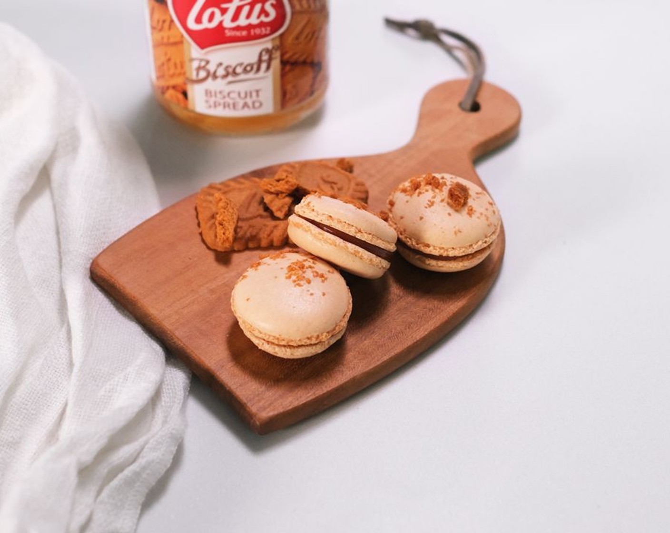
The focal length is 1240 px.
1. Pick the farther one: the wooden board handle or the cream-colored macaron near [292, 304].
A: the cream-colored macaron
B: the wooden board handle
B: the wooden board handle
2. the cream-colored macaron near [292, 304], width
A: 6.5cm
B: 1.9cm
C: 4.4cm
D: 2.9cm
C: 4.4cm
3. Estimate how far from the lens the wooden serving board is.
A: 9.7cm
B: 16.6cm
C: 48.7cm
D: 28.5cm
C: 48.7cm
